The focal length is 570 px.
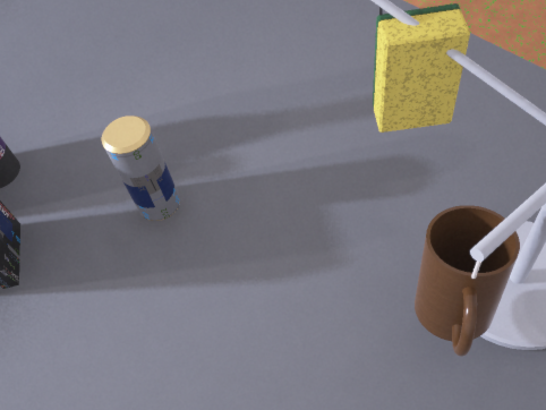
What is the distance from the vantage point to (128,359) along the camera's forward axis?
1.972 ft

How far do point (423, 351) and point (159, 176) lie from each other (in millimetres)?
339

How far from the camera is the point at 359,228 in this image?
2.175 feet

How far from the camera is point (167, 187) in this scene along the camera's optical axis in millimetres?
668

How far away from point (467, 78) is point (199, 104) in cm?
36.5

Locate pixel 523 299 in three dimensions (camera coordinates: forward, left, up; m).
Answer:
(0.575, -0.252, -0.095)

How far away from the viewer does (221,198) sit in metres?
0.711

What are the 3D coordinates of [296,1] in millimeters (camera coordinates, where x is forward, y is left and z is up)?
(921, -37, 320)

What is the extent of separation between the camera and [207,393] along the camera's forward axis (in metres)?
0.570

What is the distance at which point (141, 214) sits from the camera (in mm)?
704

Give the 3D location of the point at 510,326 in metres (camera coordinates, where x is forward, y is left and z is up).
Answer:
(0.560, -0.233, -0.119)

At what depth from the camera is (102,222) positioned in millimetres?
711

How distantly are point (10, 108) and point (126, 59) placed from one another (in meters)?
0.185

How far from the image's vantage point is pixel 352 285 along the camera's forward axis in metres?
0.621

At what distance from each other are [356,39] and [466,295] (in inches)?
20.37

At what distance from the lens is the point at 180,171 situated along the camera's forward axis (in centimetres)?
74.5

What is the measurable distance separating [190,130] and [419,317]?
412mm
